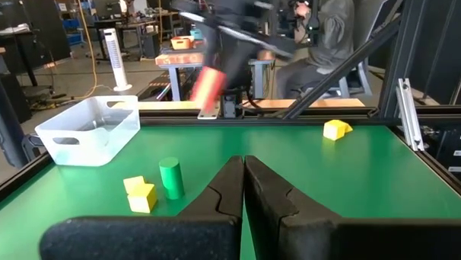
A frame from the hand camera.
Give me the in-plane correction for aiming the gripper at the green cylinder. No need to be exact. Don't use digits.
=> Left by nine centimetres, then down by fourteen centimetres.
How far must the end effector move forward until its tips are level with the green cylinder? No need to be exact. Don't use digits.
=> Twenty-two centimetres.
